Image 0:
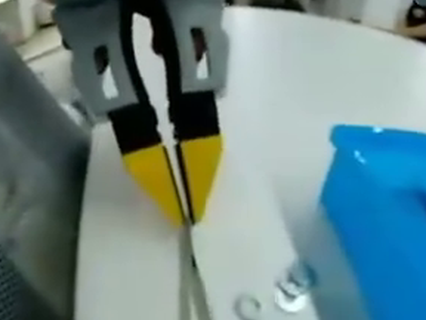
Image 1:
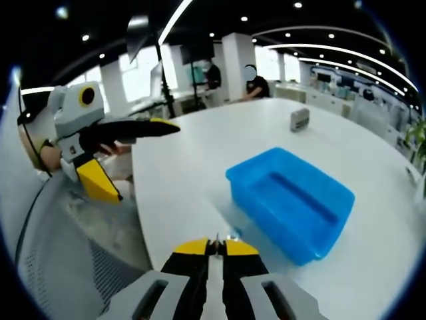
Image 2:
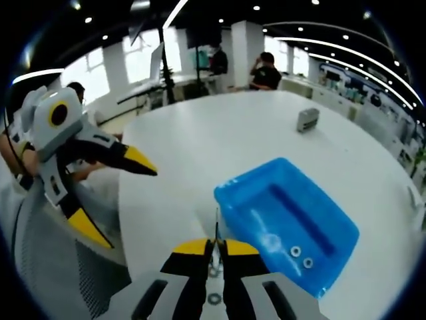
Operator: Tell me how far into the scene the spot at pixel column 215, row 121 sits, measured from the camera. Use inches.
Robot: Approximately 16.9 in.
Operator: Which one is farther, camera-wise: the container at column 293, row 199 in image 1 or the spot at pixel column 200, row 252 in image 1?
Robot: Looks like the container at column 293, row 199 in image 1.
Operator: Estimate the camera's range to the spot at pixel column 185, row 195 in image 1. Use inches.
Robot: It's roughly 9.7 in from the lens.
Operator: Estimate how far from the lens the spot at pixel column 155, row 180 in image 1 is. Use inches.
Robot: Its depth is about 11.4 in.
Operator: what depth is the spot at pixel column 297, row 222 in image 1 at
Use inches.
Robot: Approximately 6.6 in.
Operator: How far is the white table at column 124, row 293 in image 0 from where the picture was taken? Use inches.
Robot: The depth is 5.7 in.
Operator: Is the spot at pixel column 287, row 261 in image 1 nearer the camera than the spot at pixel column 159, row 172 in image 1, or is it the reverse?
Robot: The spot at pixel column 287, row 261 in image 1 sits closer.
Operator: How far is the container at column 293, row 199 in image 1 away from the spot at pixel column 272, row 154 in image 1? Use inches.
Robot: ~3.4 in
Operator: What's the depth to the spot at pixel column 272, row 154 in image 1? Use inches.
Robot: It's 9.2 in away.
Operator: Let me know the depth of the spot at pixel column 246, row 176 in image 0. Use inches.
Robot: Close to 8.5 in.
